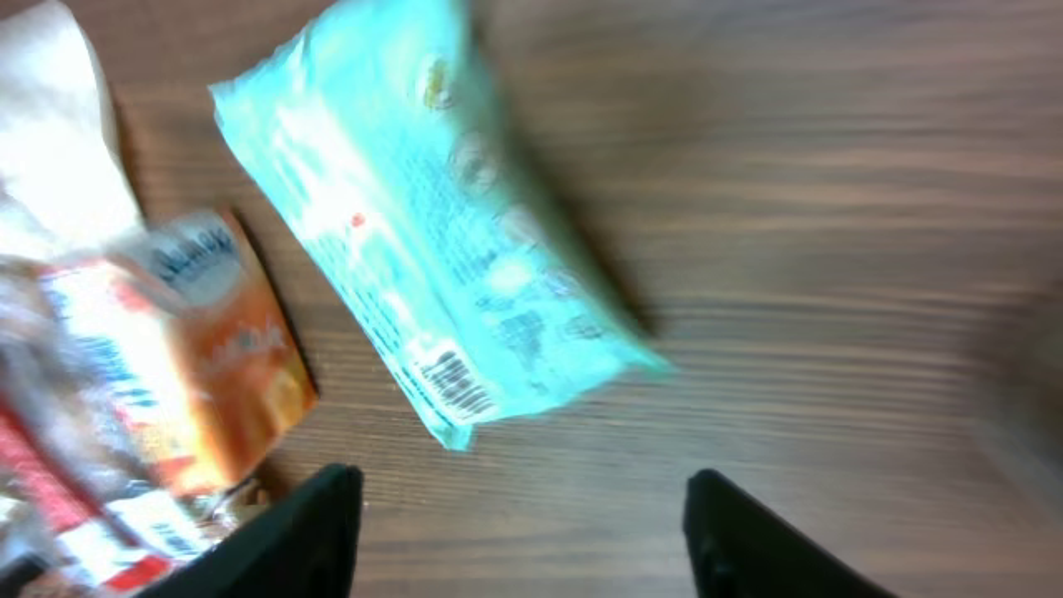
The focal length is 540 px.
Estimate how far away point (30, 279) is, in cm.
17.4
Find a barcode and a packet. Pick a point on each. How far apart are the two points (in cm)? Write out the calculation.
Barcode: at (462, 396), depth ≈ 15.3 cm
Packet: at (168, 309), depth ≈ 14.4 cm
Difference in the image plane ≈ 8.2 cm
Depth difference = 15.3 - 14.4 = 0.9 cm
Distance = √(difference in the image plane² + depth difference²) = √(8.2² + 0.9²) = 8.2 cm
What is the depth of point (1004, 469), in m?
0.160
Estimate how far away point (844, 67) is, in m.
0.131
